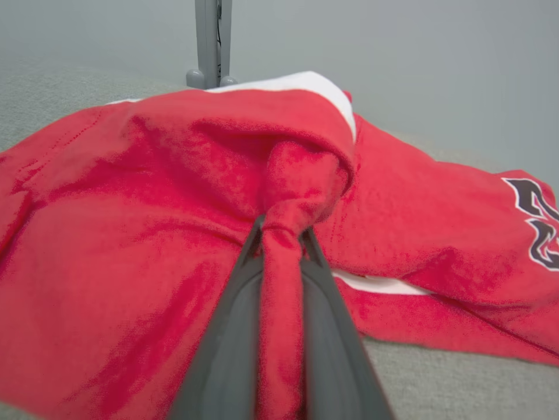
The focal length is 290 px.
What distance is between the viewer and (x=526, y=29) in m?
0.43

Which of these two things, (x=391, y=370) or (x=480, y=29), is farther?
(x=480, y=29)

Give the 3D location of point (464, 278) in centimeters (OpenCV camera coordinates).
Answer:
(9.8, 3.6, 14.7)

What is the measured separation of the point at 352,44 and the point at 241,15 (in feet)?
0.66

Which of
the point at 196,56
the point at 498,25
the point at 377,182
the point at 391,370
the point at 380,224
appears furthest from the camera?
the point at 196,56

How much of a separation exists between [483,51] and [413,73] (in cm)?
11.4

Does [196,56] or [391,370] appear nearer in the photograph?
[391,370]

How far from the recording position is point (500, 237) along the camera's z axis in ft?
0.54

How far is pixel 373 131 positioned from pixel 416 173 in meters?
0.06

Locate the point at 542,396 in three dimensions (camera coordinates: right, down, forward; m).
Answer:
(0.144, 0.102, 0.147)

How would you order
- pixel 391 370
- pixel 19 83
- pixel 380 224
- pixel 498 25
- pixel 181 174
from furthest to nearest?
pixel 498 25
pixel 19 83
pixel 380 224
pixel 391 370
pixel 181 174

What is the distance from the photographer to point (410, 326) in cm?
14.7

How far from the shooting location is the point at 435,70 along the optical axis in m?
0.50

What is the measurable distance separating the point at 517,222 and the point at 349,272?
5.09 inches

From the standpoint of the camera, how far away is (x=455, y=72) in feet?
1.64

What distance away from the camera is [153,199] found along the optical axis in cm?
12.3

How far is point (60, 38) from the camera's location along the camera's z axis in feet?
1.87

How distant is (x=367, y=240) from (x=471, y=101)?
54.2 centimetres

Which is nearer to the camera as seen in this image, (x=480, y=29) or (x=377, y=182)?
(x=377, y=182)

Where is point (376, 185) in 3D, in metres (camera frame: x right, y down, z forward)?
(0.066, -0.017, 0.194)

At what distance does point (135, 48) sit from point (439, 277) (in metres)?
0.66

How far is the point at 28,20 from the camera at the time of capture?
549mm

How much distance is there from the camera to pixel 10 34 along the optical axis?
57.7 centimetres
